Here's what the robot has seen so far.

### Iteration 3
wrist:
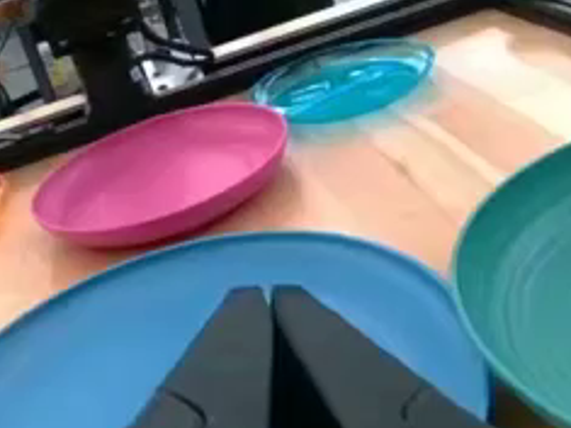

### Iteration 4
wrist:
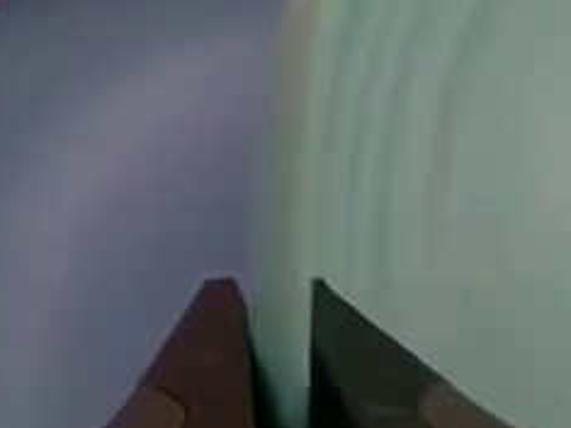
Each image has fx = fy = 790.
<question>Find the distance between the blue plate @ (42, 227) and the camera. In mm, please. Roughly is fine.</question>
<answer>159</answer>
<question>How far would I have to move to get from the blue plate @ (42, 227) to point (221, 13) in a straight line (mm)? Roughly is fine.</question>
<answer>67</answer>
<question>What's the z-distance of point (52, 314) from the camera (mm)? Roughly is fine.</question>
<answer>155</answer>
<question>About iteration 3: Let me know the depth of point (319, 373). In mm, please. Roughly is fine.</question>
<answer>80</answer>
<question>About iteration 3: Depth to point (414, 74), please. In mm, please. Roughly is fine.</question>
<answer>638</answer>
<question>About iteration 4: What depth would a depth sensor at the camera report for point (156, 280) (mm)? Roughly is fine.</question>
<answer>164</answer>
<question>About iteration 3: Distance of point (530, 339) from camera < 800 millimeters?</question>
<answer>Yep.</answer>
